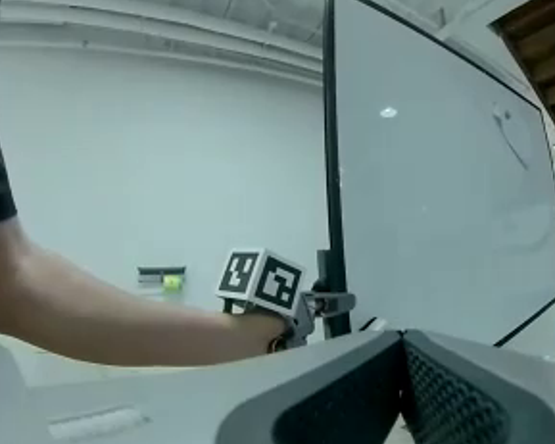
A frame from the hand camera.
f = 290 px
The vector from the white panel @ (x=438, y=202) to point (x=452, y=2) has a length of 1992 mm.
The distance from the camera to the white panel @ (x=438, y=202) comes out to 556 mm.
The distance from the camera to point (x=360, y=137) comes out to 501 mm.
